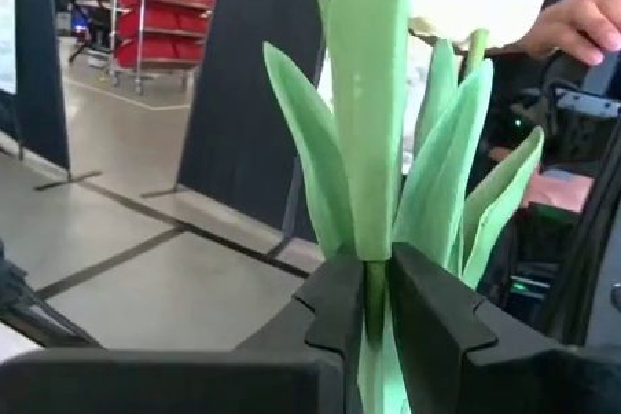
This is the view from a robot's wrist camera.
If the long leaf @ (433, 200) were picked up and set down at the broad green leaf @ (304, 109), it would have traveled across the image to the left.
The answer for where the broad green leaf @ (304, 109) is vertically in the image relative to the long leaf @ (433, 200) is up.
